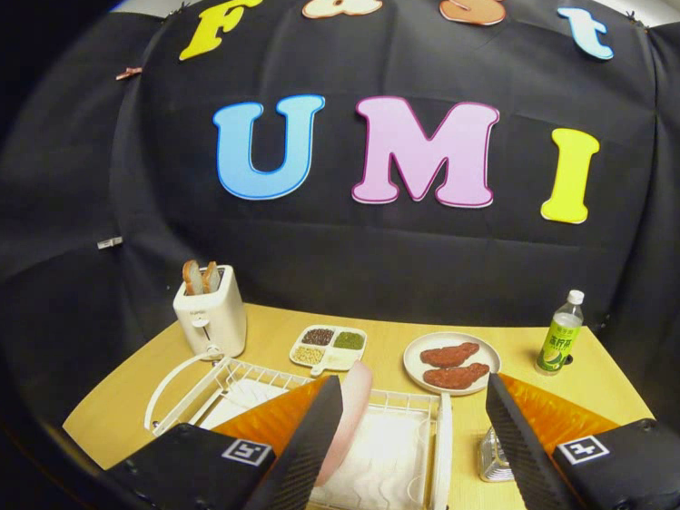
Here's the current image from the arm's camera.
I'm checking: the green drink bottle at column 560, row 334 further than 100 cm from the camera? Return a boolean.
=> false
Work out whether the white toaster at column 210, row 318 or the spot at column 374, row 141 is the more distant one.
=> spot at column 374, row 141
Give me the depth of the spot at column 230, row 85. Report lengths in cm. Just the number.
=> 65.8
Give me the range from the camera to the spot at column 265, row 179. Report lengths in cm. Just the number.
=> 73.3
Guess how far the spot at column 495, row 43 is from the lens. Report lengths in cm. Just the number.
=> 49.8
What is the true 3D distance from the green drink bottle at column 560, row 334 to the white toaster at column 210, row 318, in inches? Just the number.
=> 26.4
